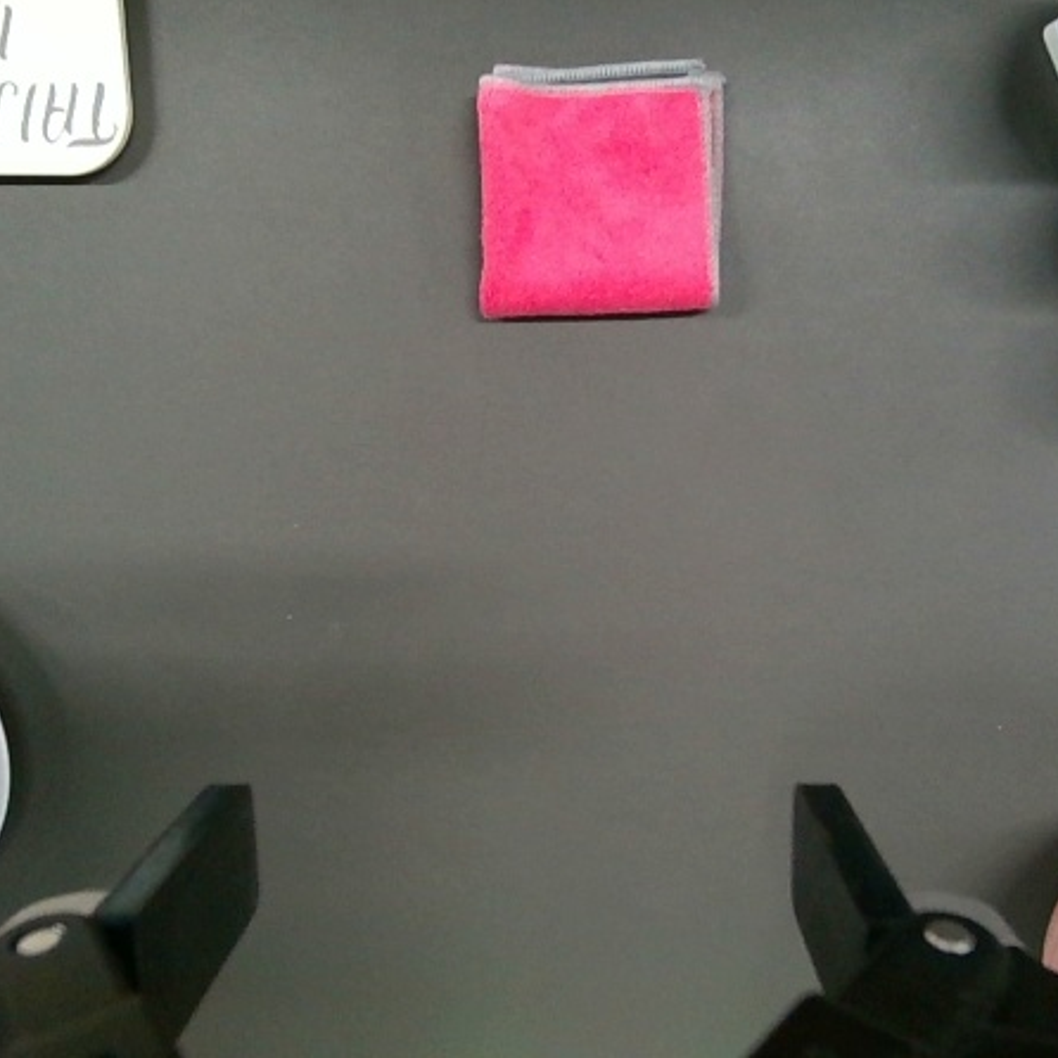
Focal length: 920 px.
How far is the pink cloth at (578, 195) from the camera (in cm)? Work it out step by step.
Actual size ≈ 11.8 cm
Edge pixels: (482, 195), (717, 195)
Apparent size = 717 − 482 = 235 px
Distance = focal length × actual size ÷ apparent size = 920 × 11.8 ÷ 235 = 46.2 cm
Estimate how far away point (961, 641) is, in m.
0.512
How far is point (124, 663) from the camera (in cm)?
52.8
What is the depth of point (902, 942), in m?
0.103
